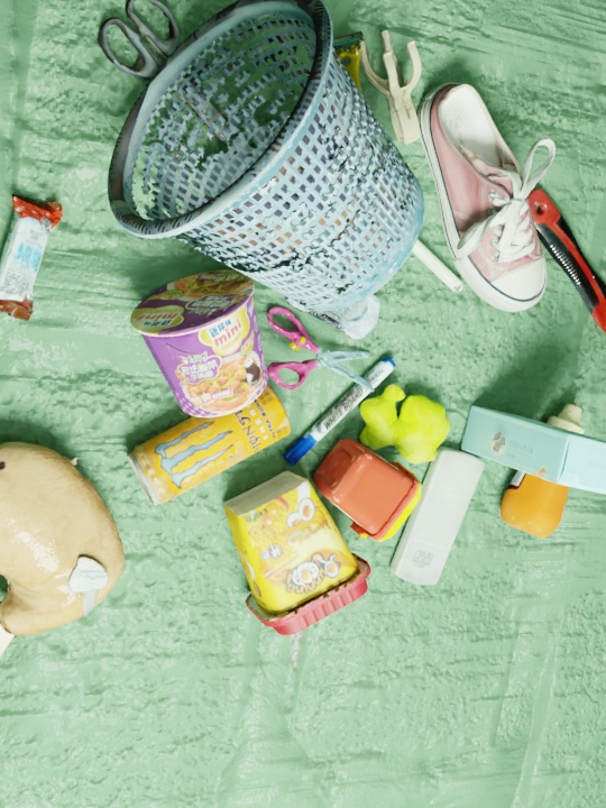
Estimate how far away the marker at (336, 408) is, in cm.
102.2
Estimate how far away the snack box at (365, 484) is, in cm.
101.5
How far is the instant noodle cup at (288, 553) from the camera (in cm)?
99.2
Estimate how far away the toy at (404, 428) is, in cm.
104.7
